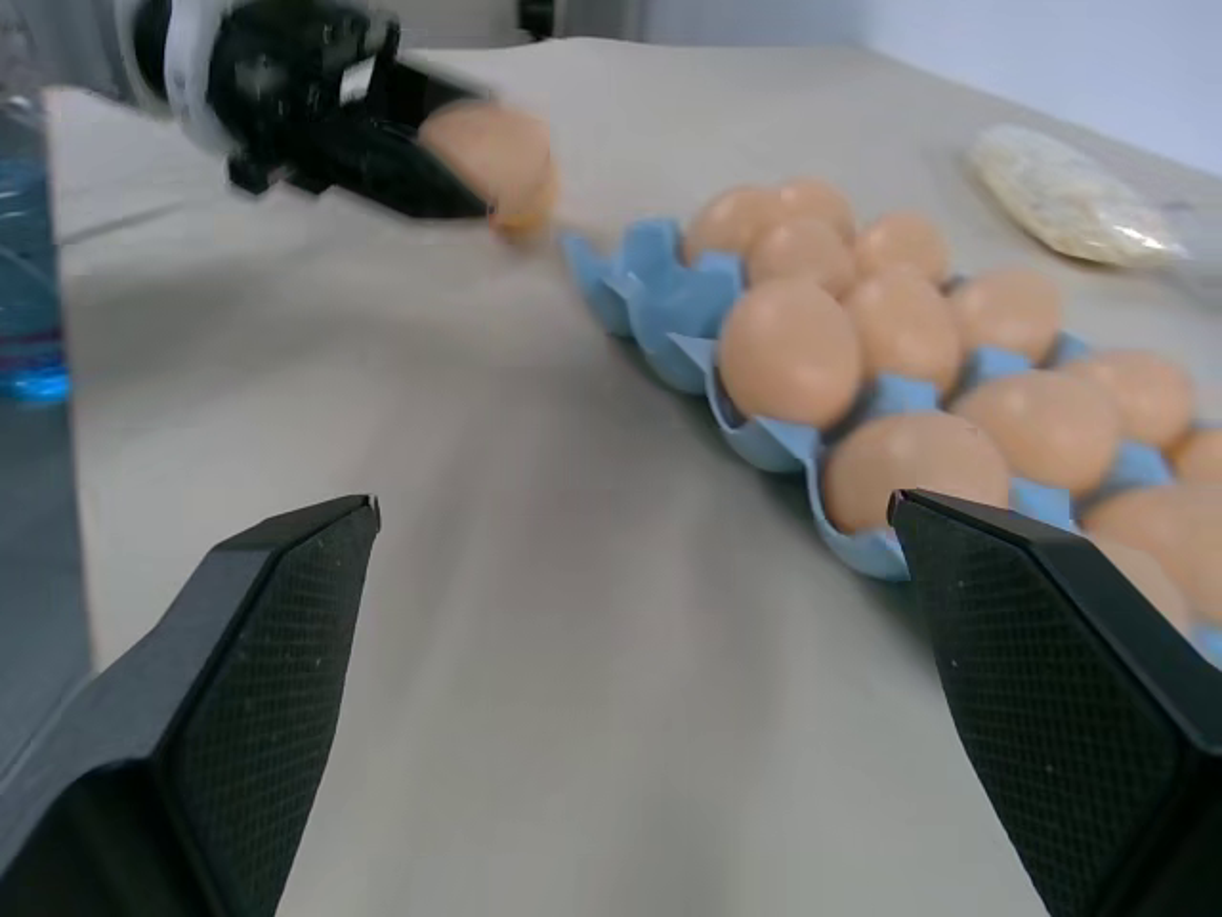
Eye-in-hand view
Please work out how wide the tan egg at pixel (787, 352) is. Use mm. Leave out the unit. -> 41
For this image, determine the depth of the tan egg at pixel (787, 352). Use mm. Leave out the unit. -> 215
